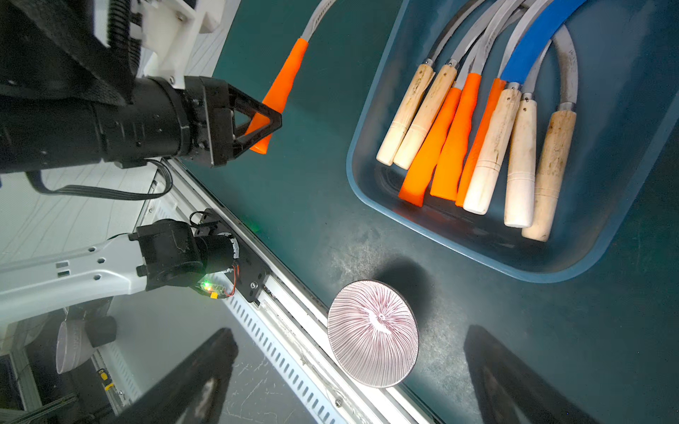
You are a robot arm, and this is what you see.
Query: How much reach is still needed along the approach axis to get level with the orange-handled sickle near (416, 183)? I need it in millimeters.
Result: Close to 220 millimeters.
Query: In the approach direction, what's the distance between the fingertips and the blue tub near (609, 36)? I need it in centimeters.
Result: The blue tub near (609, 36): 23.7 centimeters.
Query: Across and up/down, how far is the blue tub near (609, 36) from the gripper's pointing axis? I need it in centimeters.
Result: You'd move 27.6 centimeters right and 12.8 centimeters up.
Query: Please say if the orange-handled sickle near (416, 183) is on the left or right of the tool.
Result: The orange-handled sickle near (416, 183)? right.
